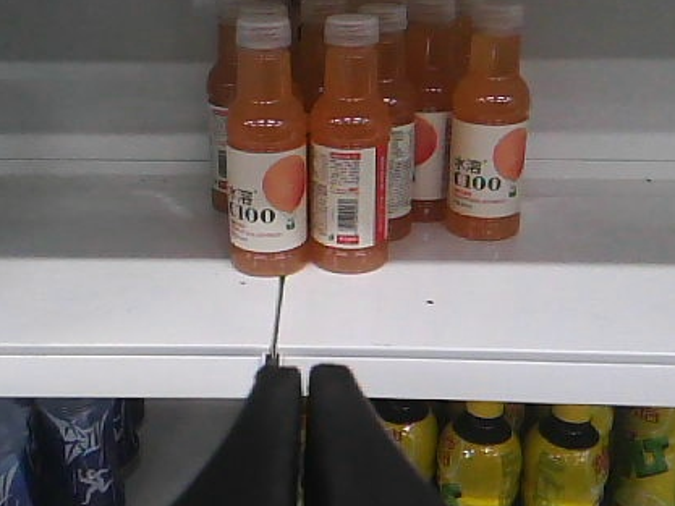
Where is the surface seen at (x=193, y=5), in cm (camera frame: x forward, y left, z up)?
(77.7, 14.2, 24.4)

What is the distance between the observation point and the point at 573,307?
0.60 metres

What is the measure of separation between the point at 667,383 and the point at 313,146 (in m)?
0.30

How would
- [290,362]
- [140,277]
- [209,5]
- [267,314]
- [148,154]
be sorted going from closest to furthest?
1. [290,362]
2. [267,314]
3. [140,277]
4. [209,5]
5. [148,154]

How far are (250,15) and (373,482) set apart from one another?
0.55 metres

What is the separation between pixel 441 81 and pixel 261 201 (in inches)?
7.88

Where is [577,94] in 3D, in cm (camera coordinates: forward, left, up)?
(81.6, -24.1, 16.0)

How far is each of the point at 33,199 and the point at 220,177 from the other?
196mm

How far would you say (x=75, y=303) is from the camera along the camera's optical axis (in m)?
0.60

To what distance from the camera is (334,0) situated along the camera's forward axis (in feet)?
2.23

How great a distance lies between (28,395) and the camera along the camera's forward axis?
543 millimetres

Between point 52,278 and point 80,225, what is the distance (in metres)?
0.10

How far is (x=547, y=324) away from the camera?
57.7cm

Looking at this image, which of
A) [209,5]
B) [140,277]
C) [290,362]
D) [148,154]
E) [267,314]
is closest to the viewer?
[290,362]

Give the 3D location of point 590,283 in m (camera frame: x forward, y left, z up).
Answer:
(0.634, -0.196, -0.024)

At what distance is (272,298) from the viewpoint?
60.7 centimetres

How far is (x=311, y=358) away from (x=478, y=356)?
0.11m

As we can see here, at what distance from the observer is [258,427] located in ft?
0.31

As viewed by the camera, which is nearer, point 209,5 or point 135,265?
point 135,265

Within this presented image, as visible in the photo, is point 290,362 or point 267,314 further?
point 267,314

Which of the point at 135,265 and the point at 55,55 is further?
the point at 55,55

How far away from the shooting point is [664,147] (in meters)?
0.84

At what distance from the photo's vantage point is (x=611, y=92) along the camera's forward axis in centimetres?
81.6
